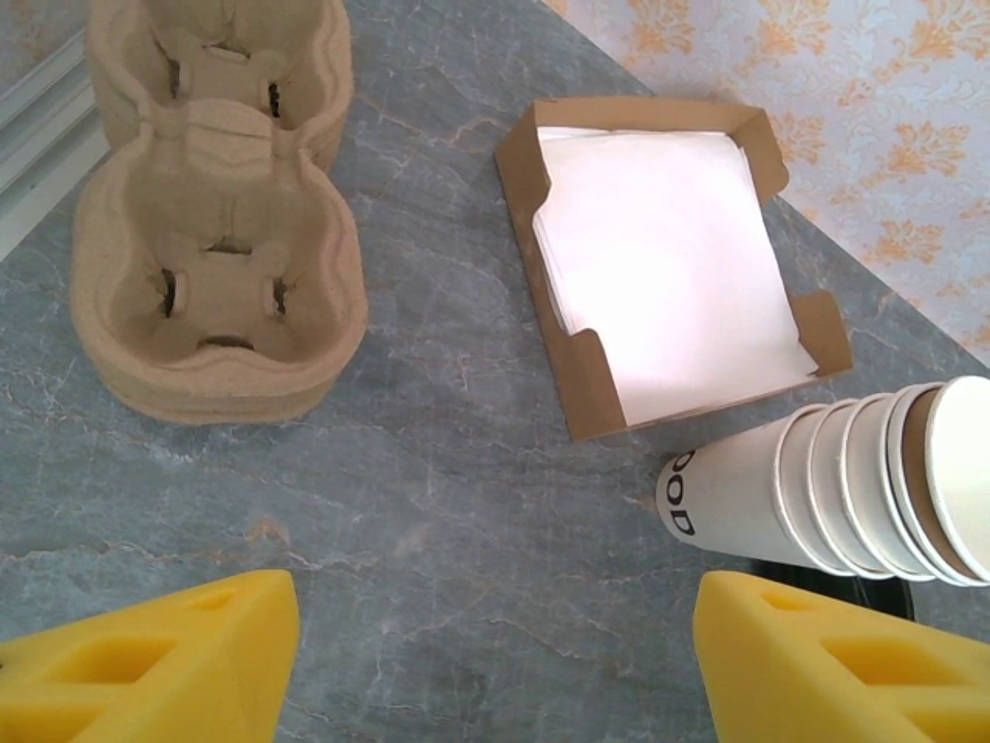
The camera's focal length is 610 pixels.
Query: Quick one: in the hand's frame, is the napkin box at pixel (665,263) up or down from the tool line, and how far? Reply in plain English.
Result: The up/down move of the end effector in its own frame that lines it up with the napkin box at pixel (665,263) is 0.041 meters down.
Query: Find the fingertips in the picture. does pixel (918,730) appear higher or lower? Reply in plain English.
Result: In the picture, pixel (918,730) appears lower than the fingertips.
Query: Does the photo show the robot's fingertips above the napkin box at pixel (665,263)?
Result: No.
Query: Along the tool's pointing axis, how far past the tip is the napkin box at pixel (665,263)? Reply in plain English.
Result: The axial distance from the jaws to the napkin box at pixel (665,263) is 0.336 meters.
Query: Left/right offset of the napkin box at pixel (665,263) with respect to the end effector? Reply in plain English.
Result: The sideways correction needed to align the end effector with the napkin box at pixel (665,263) is 0.115 meters to the right.
